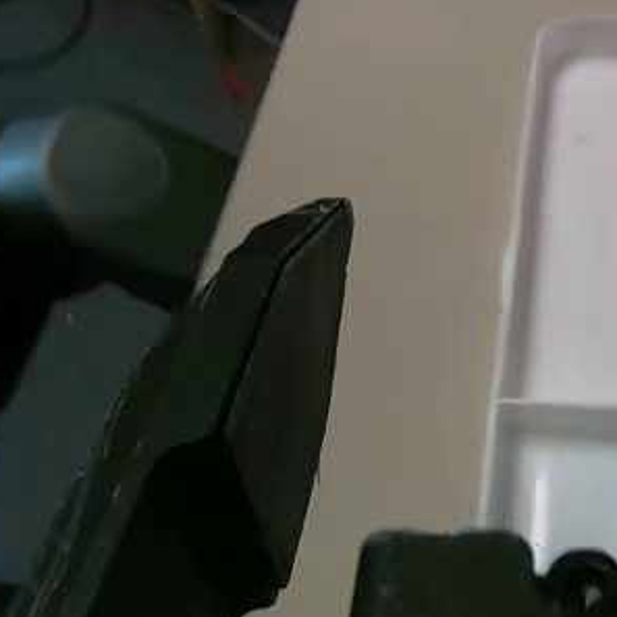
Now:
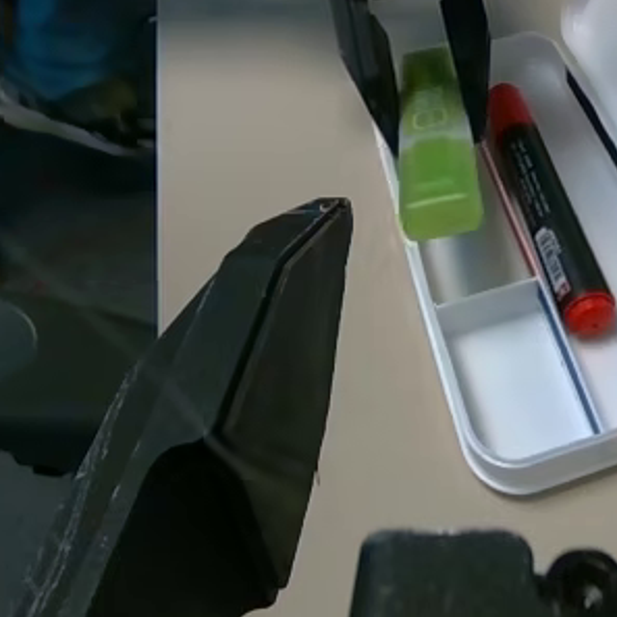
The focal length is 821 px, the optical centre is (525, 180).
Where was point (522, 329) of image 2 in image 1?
[608, 459]
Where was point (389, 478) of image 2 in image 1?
hidden
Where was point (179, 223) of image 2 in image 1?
[268, 151]
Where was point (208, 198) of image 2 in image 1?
[310, 129]
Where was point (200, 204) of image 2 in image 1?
[299, 134]
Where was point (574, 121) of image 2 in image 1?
out of view
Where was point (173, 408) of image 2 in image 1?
on the gripper
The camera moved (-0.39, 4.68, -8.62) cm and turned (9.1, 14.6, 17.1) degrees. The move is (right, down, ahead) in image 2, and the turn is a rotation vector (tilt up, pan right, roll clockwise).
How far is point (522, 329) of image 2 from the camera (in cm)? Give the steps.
In image 1: (608, 459)
Lens distortion: small
Corrected for the turn = (608, 459) rotated by (-9.1, -14.6, -17.1) degrees = (503, 602)
Parallax in y = 602 - 329 = 273 px
Pixels from centre = 602 - 180 = 422 px
Depth = (focal length · move down - pixels from centre · move ahead) / parallax = (821 · 4.68 - 422 · (-8.62)) / 273 = (3842.28 - (-3637.64)) / 273 = 7479.92 / 273 = 27.4 cm
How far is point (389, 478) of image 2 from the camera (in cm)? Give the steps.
In image 1: hidden, so can't triangulate
Depth by eye ≈ 23.7 cm
